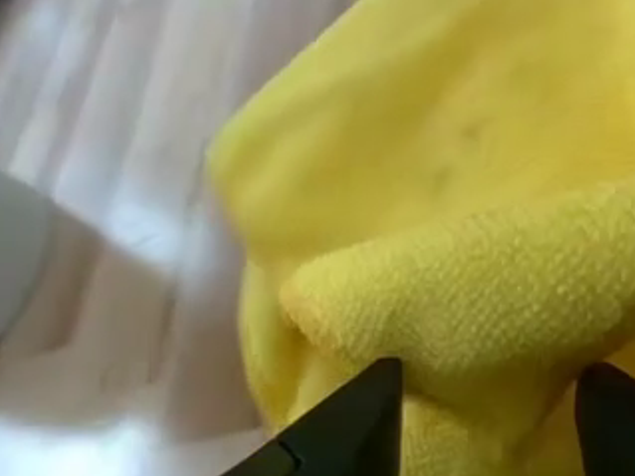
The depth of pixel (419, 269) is 0.109 metres.
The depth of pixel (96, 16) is 0.403 metres.
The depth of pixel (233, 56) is 0.294 metres.
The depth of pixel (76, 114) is 0.351 metres.
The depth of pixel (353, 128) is 0.196 metres.
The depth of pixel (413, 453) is 0.109 metres.
